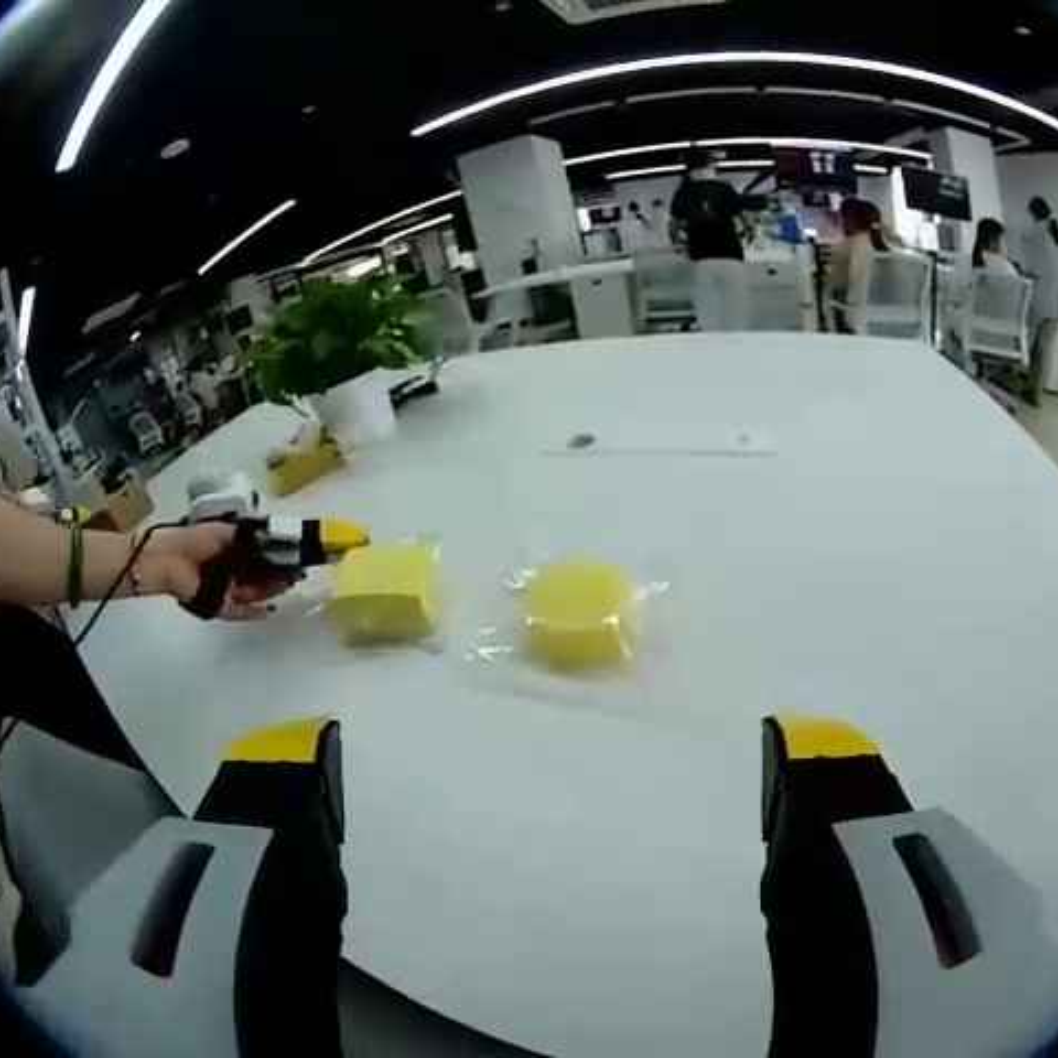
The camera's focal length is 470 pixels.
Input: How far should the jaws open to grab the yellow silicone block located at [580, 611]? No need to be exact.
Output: 8 cm.
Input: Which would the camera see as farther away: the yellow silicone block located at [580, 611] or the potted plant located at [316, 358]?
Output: The potted plant.
